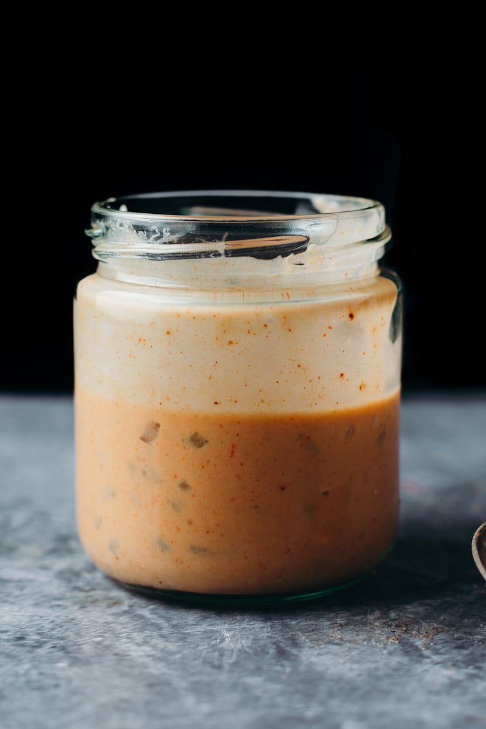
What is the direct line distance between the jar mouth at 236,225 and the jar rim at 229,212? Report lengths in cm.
roughly 6 cm
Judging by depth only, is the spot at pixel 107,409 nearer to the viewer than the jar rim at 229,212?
yes
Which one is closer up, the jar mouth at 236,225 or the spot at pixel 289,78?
Pretty sure it's the jar mouth at 236,225.
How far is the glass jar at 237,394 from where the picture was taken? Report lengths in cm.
Approximately 30 cm.
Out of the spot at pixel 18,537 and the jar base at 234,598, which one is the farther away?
The spot at pixel 18,537, I'd say.
